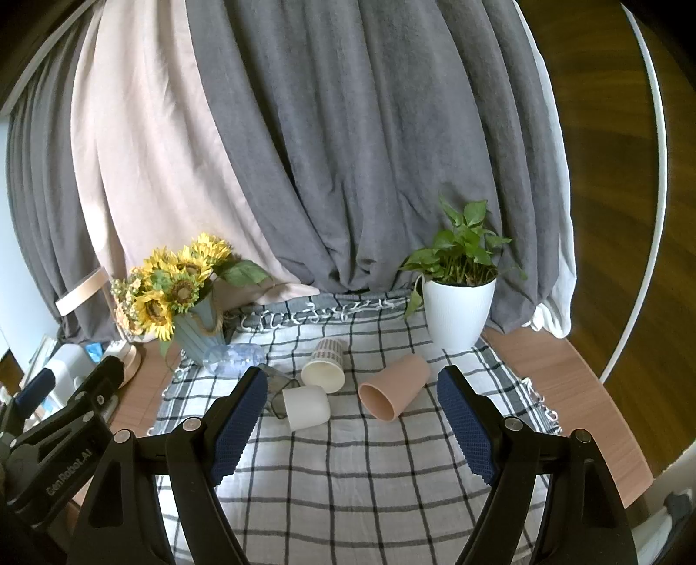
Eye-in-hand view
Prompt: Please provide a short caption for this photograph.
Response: A robotic gripper faces a cloth-covered table with cups, flowers and a potted plant before curtains.

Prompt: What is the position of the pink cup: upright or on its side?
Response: On its side

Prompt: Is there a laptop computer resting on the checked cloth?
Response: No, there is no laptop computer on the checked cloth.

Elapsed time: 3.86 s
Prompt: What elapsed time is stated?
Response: 3.86 s

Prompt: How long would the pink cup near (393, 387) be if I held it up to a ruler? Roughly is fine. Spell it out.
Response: twelve centimetres

